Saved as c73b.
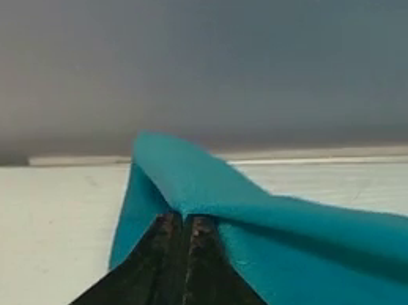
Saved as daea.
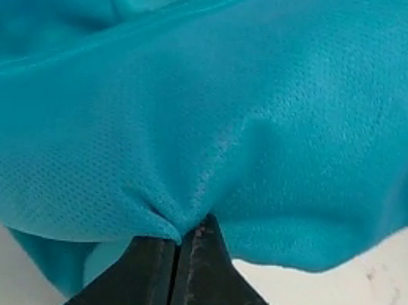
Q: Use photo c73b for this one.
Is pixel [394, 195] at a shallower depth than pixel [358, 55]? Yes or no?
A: no
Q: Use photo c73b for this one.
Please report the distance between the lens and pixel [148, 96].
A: About 29.9 cm from the camera.
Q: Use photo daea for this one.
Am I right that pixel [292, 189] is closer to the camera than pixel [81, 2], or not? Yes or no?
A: yes
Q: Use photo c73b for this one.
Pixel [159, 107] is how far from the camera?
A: I'd say 30.9 cm.
